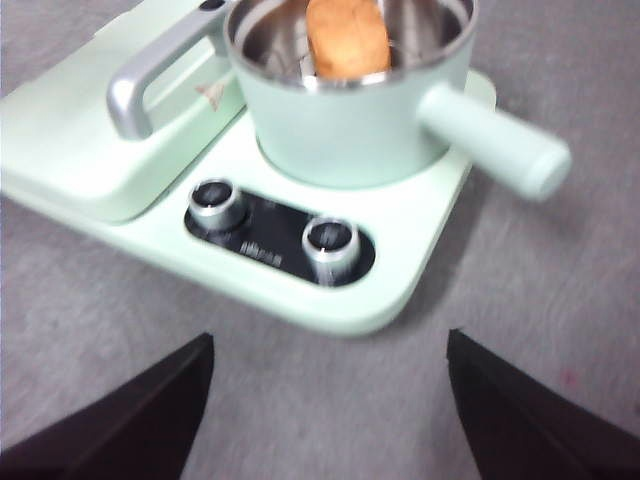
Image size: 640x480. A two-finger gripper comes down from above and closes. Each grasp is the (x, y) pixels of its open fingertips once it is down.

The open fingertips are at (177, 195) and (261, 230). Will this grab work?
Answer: Yes

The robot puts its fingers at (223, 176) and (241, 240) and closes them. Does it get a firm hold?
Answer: No

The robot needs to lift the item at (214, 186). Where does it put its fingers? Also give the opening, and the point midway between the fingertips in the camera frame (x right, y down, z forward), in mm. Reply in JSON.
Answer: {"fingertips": [[191, 237], [248, 188]], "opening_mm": 52, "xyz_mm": [-71, -18, 300]}

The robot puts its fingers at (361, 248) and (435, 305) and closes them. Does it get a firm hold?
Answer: No

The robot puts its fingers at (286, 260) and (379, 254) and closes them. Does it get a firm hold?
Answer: Yes

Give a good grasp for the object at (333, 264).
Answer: [[288, 259], [376, 245]]

